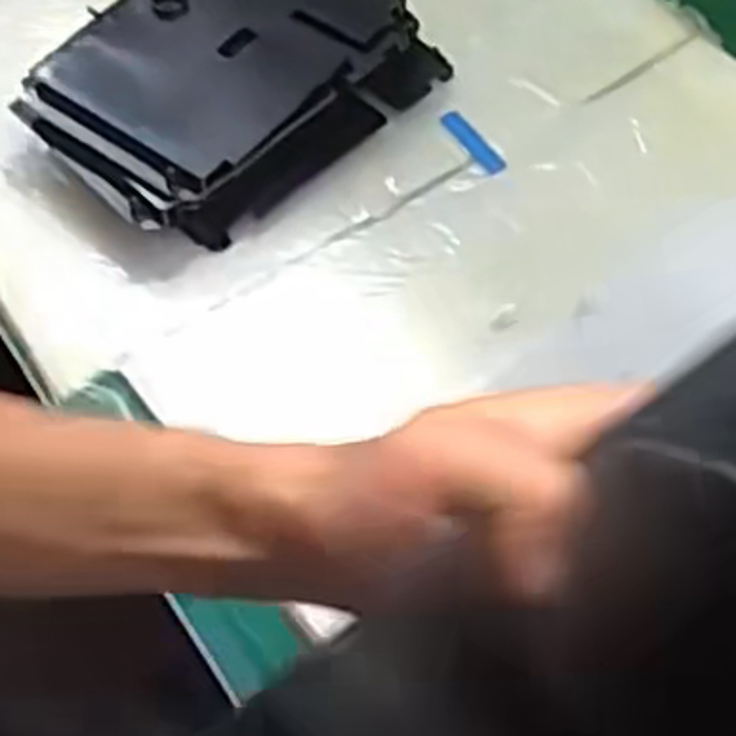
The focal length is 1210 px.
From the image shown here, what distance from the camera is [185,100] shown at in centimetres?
62.9

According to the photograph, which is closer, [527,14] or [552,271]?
[552,271]

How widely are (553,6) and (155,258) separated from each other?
0.941ft

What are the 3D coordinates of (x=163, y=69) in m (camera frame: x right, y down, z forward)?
(-0.109, -0.159, 0.643)

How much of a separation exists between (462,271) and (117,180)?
0.183 meters

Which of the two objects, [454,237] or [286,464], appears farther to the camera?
[454,237]

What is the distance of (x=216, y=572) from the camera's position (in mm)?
358

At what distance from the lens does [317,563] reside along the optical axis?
1.071 ft

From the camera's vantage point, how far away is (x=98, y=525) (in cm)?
37.8

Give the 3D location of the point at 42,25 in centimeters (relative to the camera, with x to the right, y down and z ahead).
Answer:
(-19.7, -20.8, 73.7)

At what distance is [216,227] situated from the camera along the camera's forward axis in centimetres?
64.9

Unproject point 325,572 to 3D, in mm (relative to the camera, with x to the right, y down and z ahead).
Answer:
(-11, 54, 326)

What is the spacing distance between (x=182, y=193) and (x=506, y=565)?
375mm

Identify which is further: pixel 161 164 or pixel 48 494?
pixel 161 164

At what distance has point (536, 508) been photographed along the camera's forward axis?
0.276 meters

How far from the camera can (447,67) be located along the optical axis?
69.3 cm

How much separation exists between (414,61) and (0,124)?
235 mm

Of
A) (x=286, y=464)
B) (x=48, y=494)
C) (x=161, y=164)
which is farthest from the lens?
(x=161, y=164)

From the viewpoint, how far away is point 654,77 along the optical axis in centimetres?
68.5

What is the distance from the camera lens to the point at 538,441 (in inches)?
11.52

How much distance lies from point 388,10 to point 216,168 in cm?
14.9

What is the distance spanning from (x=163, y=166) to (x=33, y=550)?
25.8 centimetres

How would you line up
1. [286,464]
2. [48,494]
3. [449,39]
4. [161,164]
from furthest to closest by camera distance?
[449,39], [161,164], [48,494], [286,464]
